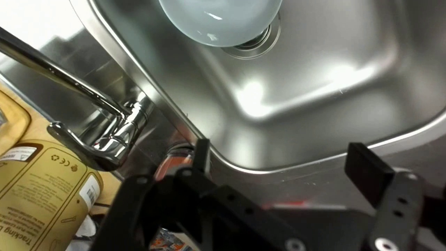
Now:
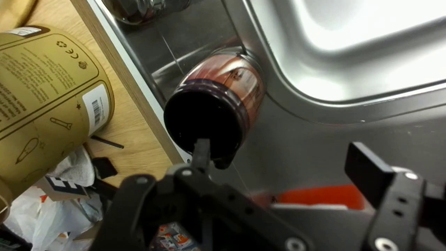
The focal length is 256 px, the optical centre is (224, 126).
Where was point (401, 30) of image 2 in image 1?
[308, 98]
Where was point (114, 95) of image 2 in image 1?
[102, 177]
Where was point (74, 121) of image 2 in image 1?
[77, 213]
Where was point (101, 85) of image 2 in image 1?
[91, 175]
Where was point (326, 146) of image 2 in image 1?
[265, 192]
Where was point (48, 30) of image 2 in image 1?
[42, 146]
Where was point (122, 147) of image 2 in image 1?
hidden
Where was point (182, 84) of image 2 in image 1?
hidden
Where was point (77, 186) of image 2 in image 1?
[83, 236]
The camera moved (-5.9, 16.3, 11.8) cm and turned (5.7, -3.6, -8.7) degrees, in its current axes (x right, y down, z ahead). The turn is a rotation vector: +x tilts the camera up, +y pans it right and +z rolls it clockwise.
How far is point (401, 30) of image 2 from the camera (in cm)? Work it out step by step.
Same point in image 1: (308, 98)
Lens distortion: small
With the camera's turn undone = (308, 98) rotated by (-5.7, 3.6, 8.7) degrees = (327, 138)
Shift in y = 138 - 30 = 108 px
Pixels from centre = 138 - 126 = 12 px
Depth = (focal length · move down - pixels from centre · move ahead) / shift = (256 · 16.3 - 12 · 11.8) / 108 = (4172.8 - 141.6) / 108 = 4031.2 / 108 = 37.3 cm
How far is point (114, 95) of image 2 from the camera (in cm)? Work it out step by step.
Same point in image 1: (102, 177)
Lens distortion: small
With the camera's turn undone = (102, 177) rotated by (-5.7, 3.6, 8.7) degrees = (111, 184)
Shift in y = 184 - 95 = 89 px
Pixels from centre = 184 - 126 = 58 px
Depth = (focal length · move down - pixels from centre · move ahead) / shift = (256 · 16.3 - 58 · 11.8) / 89 = (4172.8 - 684.4) / 89 = 3488.4 / 89 = 39.2 cm
